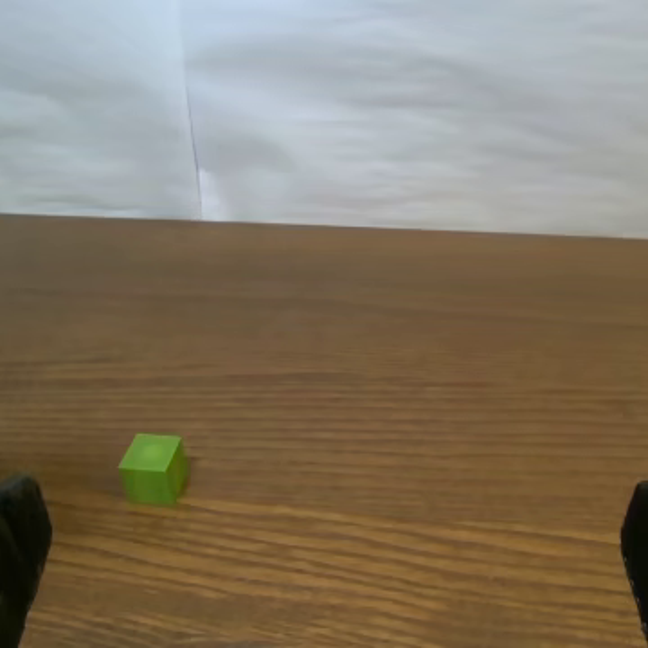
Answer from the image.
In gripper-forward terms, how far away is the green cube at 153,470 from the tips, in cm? 15.7 cm
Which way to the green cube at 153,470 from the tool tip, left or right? left
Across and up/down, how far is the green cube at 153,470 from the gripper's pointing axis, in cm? 9.5 cm to the left, 13.3 cm down
